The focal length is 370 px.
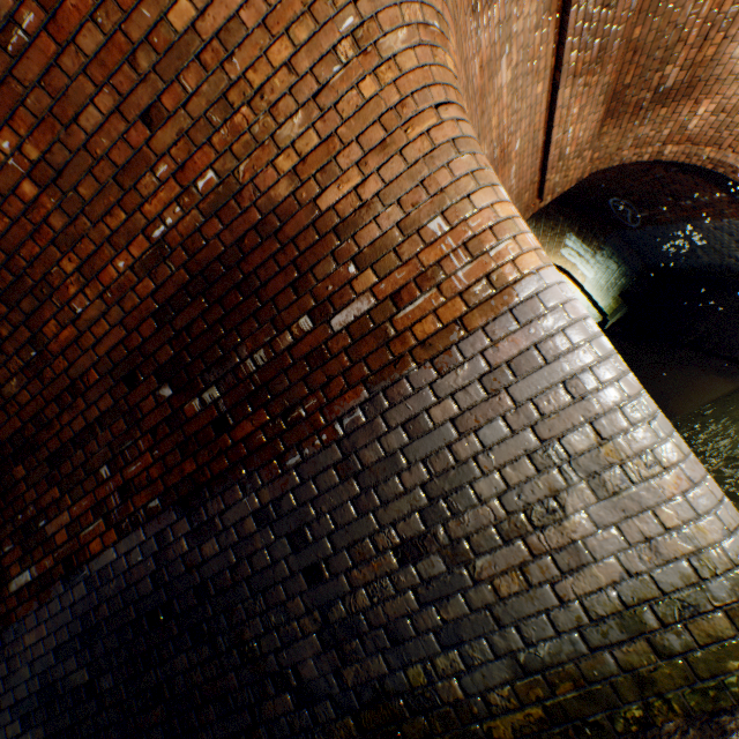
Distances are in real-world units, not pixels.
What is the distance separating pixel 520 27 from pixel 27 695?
6.38 m

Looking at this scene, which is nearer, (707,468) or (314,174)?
(314,174)

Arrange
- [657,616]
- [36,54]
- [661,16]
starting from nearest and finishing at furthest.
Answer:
[657,616], [36,54], [661,16]

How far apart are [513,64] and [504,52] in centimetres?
34

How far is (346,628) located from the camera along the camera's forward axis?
1.75 meters

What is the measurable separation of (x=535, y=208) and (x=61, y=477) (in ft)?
24.9

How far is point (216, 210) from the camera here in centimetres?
199

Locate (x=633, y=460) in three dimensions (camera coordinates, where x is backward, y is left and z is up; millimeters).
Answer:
(-1414, -1010, -347)

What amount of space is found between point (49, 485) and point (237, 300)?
1.92 meters

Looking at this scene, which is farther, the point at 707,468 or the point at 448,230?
the point at 707,468

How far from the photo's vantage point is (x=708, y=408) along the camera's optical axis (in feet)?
20.0

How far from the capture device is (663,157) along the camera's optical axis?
6137 millimetres

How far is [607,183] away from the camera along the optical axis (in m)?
8.60

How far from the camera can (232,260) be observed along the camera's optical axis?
6.67ft

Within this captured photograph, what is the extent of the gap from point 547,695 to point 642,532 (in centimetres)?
74

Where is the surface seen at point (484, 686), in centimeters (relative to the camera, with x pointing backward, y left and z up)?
(-152, -47, -131)

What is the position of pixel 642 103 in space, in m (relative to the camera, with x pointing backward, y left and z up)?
(-5.21, -3.85, 3.75)

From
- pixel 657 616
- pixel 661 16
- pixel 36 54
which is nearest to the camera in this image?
pixel 657 616

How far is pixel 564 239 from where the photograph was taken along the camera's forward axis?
13.4 m

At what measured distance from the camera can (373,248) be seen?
1.82 meters

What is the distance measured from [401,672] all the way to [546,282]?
1.84 meters

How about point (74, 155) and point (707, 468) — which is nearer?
point (74, 155)

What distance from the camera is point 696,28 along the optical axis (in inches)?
165
